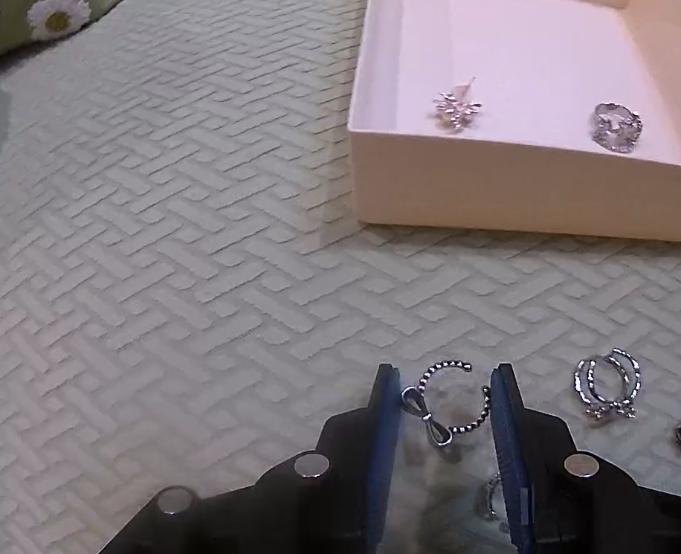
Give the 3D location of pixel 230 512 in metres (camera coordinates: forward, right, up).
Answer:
(0.076, -0.022, -0.043)

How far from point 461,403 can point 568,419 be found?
3.7 centimetres

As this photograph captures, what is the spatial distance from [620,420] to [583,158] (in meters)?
0.090

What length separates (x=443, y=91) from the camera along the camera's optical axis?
0.634ft

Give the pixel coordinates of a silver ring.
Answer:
(618, 126)

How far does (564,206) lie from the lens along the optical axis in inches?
5.53

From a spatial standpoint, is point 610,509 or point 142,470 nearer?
point 610,509

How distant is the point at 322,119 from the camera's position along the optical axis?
0.620 ft

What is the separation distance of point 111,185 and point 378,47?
14.1 centimetres

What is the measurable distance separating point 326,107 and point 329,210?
5.4cm

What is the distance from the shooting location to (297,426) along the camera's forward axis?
13.8 cm

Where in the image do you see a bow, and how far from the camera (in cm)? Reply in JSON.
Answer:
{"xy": [448, 405], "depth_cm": 13.7}

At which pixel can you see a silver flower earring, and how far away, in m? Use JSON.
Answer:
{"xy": [458, 111], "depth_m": 0.181}

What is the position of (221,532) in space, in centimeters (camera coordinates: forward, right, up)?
(7.2, -2.4, -4.5)

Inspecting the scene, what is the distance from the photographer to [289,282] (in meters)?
0.158

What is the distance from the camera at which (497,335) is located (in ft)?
0.479

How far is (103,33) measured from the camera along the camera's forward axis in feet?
0.782

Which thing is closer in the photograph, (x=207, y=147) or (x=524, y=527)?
(x=524, y=527)

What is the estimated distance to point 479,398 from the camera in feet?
0.449

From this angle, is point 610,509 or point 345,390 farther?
point 345,390

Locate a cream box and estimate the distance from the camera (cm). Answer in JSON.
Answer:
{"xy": [558, 203], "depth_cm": 13.9}
